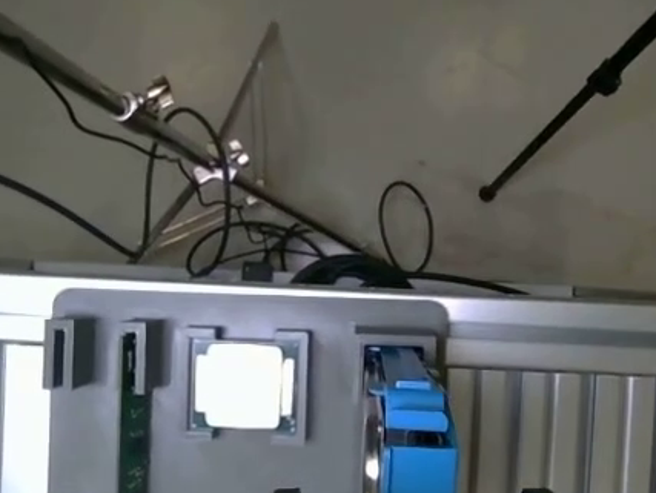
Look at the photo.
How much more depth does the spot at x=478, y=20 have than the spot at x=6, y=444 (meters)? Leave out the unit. 0.848
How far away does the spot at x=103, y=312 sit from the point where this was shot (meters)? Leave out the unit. 0.323
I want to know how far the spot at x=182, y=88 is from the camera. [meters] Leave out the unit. 1.206
